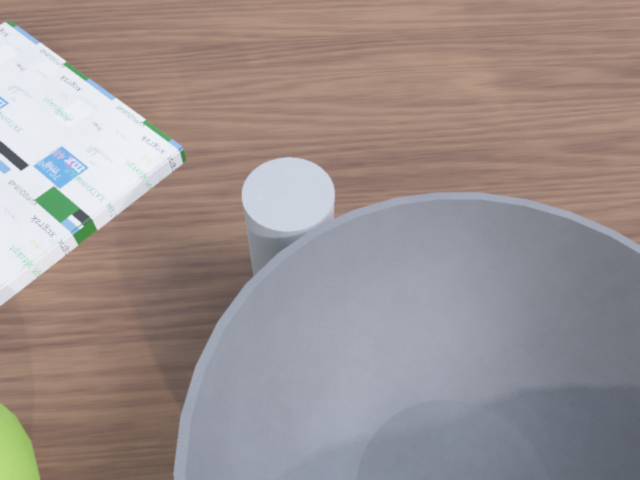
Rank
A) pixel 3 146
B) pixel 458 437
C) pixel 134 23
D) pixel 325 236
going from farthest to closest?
pixel 134 23 > pixel 3 146 > pixel 458 437 > pixel 325 236

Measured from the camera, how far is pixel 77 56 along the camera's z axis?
1.161 ft

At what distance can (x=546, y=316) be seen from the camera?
24.0 cm

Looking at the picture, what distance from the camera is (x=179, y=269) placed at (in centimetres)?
28.1

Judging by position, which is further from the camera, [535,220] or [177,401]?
[177,401]

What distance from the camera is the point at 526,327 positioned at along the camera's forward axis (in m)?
0.24

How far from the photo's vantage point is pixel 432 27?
0.37 meters

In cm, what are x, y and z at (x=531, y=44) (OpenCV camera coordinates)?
(11.7, -10.8, 36.3)

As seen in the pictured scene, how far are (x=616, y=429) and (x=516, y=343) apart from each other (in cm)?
4.4

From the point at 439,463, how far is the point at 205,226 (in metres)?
0.14

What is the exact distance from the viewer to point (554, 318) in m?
0.24

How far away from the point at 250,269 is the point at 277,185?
68 millimetres

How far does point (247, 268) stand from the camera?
0.923 feet

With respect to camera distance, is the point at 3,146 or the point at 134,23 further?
the point at 134,23

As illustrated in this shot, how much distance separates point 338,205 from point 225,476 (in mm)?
141

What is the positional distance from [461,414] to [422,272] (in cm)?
5.5

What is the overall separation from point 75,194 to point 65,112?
0.171 ft

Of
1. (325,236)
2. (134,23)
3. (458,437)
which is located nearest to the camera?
(325,236)

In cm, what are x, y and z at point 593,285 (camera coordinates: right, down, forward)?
(9.5, 1.6, 22.7)

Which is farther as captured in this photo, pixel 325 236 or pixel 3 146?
pixel 3 146

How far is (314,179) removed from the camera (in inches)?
8.82

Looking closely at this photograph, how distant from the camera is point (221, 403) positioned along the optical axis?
0.651 feet

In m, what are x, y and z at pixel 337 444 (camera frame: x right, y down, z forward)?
(0.006, 0.073, 0.234)
